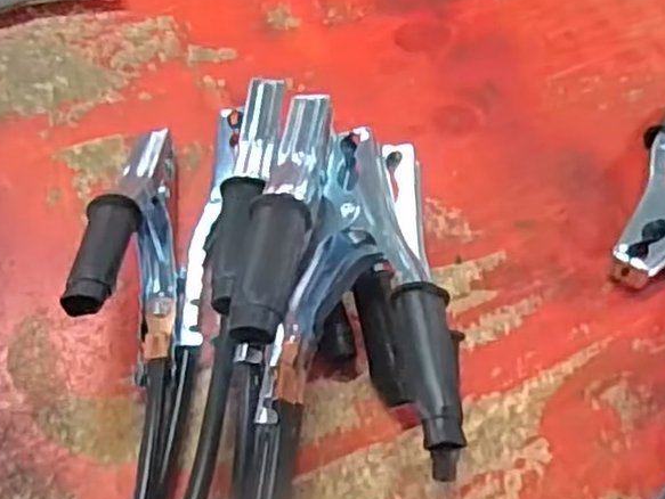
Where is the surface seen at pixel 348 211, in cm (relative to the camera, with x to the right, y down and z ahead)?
(0.6, -1.7, 33.4)

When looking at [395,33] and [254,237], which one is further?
[395,33]

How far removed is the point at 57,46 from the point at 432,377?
30.7cm

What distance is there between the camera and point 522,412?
0.38 meters

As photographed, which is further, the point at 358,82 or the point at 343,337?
the point at 358,82

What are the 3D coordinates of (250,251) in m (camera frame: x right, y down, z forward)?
(-0.031, 0.000, 0.288)

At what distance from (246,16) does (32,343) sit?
24.7 centimetres

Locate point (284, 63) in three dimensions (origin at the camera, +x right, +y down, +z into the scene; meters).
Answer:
(-0.030, -0.114, 0.471)

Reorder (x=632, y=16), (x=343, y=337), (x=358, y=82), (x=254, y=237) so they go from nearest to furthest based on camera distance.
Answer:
(x=254, y=237)
(x=343, y=337)
(x=358, y=82)
(x=632, y=16)

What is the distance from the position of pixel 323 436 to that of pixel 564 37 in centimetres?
31.2

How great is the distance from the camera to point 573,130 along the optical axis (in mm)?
478

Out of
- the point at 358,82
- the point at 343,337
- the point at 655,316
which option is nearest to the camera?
the point at 343,337

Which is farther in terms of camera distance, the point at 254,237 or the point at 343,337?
the point at 343,337

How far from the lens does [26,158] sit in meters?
0.41

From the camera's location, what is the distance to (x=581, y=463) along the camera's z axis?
0.38 meters

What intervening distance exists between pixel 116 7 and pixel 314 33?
0.13 metres

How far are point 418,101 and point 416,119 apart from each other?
0.54 inches

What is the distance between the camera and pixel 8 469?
32.8 cm

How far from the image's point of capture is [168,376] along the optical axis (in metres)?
0.34

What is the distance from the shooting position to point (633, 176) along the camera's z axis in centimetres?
46.3

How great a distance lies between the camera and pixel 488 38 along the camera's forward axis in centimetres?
50.8

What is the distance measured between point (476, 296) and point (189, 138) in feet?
0.58

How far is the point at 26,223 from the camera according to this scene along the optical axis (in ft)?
1.27
